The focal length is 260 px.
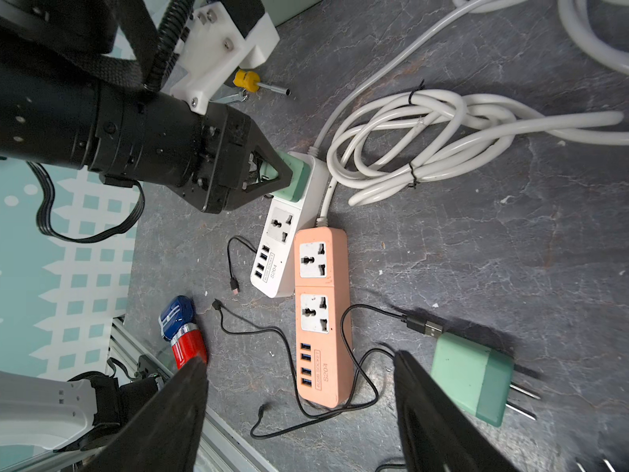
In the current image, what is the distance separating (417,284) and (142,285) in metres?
0.603

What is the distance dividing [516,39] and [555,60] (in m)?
0.033

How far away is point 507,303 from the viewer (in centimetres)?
20.9

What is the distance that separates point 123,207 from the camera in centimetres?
67.3

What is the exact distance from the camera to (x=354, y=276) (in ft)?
0.922

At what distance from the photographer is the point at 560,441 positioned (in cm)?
18.8

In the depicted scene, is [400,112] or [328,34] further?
[328,34]

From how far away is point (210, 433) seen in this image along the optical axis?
39.4 centimetres

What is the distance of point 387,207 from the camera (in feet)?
0.877

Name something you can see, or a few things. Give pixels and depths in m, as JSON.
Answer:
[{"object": "white plastic power strip", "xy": [278, 245], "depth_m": 0.304}, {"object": "orange plastic power strip", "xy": [322, 311], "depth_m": 0.264}]

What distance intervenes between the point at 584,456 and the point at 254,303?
0.314 metres

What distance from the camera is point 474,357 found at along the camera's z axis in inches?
7.68

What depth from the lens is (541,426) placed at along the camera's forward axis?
0.635ft

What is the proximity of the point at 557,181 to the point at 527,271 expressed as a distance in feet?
0.204

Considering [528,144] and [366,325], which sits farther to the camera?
[366,325]

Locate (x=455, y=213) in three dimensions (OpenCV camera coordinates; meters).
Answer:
(0.119, -0.018, 0.233)

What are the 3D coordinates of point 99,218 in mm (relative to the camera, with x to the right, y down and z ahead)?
(-549, -41, 632)

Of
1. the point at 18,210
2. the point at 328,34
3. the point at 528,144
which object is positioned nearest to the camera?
the point at 528,144
